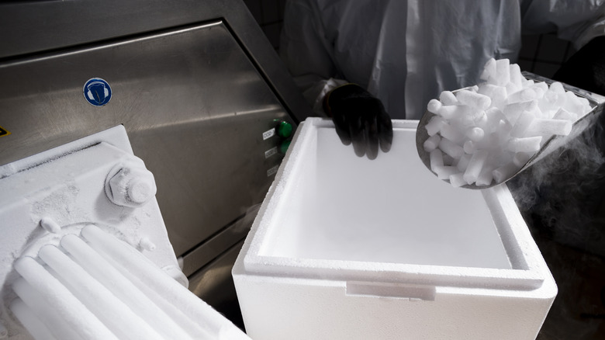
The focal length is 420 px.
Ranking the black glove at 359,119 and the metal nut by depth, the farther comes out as the black glove.
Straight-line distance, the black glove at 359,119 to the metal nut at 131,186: 40.1 cm.
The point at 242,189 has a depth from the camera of 70.8 cm.
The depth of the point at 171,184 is 58.6 cm.
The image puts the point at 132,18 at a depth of 49.3 cm.
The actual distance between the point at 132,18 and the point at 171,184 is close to 21.8 cm.
